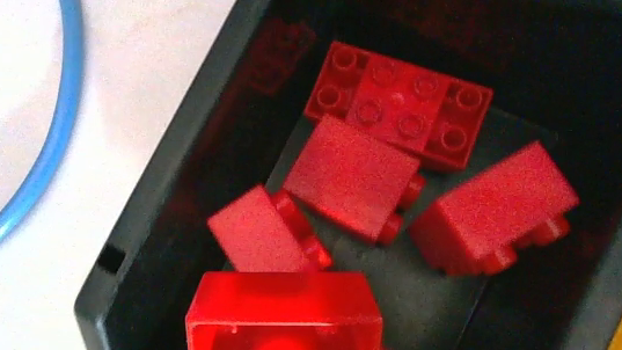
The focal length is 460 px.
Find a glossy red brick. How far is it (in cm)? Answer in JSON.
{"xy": [353, 177], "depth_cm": 15.8}
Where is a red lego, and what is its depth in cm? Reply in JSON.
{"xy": [284, 345], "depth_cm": 7.0}
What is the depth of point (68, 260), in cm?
20.8
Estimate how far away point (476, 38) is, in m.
0.148
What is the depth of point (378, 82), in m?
0.171
